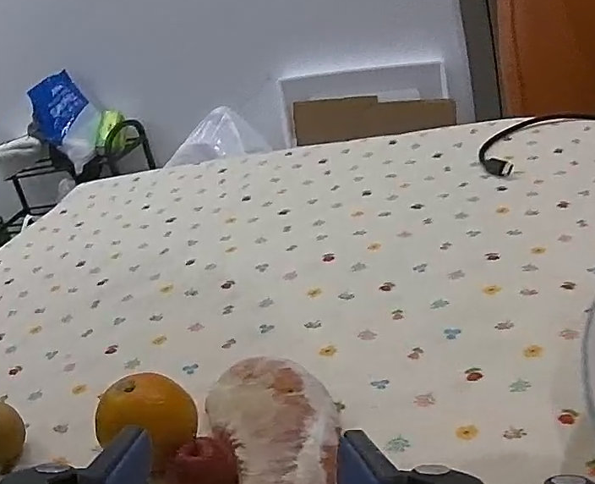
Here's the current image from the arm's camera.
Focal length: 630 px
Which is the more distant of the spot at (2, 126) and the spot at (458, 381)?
the spot at (2, 126)
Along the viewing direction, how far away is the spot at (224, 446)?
0.210 m
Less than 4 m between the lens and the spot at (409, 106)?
yes
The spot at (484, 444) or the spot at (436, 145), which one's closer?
the spot at (484, 444)
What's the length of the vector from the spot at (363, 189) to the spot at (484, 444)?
0.245 m
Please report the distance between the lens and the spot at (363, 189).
0.425 m
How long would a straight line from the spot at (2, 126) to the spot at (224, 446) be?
2.174 m
